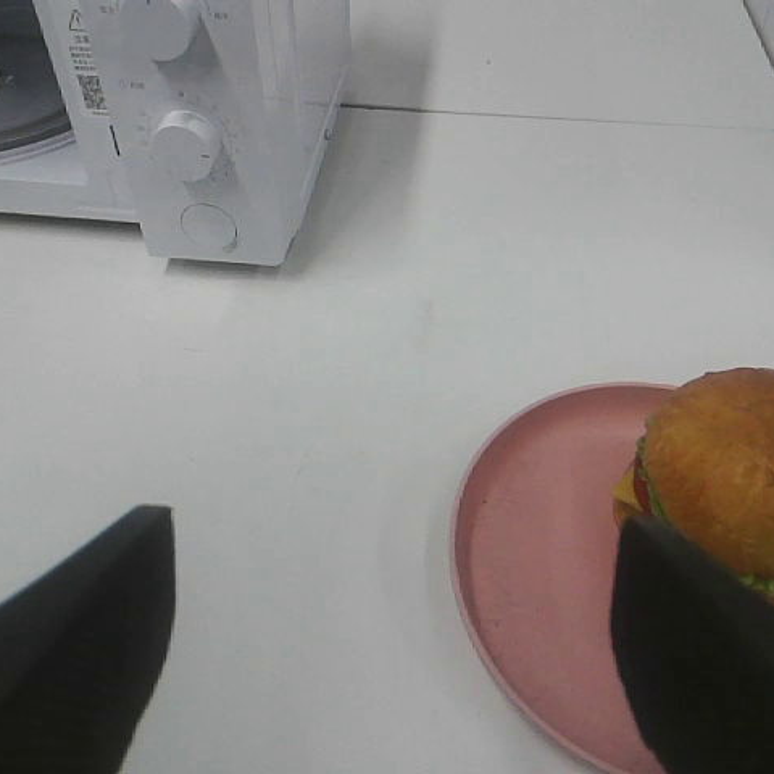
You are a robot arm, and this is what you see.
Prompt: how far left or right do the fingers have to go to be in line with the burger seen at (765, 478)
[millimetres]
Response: right by 134 mm

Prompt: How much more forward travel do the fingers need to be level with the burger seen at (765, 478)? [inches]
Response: ~6.1 in

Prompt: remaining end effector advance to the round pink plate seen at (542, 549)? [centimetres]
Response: ~21.7 cm

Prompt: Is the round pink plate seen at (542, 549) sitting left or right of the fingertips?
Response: right

